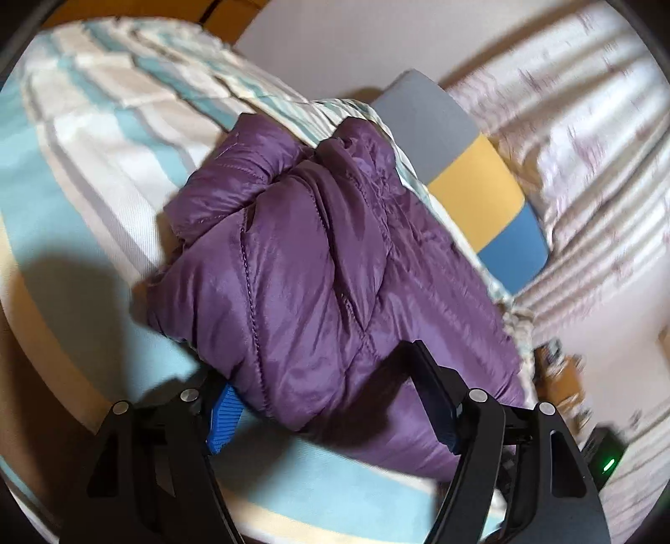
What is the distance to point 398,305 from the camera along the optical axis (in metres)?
0.129

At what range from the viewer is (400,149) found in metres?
0.852

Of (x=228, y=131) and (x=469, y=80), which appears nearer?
(x=228, y=131)

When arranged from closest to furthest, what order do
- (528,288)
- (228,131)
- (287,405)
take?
(287,405)
(228,131)
(528,288)

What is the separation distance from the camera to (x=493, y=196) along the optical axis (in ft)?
2.923

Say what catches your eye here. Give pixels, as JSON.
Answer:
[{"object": "small cabinet", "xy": [561, 373]}]

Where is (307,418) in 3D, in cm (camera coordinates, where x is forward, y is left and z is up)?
(9.4, 1.1, -5.6)

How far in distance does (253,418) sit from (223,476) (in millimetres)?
31

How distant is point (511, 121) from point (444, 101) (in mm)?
385

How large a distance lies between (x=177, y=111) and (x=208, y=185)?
141mm

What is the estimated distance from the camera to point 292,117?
12.10 inches

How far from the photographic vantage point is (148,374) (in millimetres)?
77

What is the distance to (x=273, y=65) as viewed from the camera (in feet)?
3.301

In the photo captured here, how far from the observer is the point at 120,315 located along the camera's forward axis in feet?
0.260

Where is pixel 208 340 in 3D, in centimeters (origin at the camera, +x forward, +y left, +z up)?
(8.0, 4.4, -2.1)

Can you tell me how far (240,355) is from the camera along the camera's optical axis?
0.082 meters

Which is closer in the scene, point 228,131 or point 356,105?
point 228,131

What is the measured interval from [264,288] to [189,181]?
0.089 m
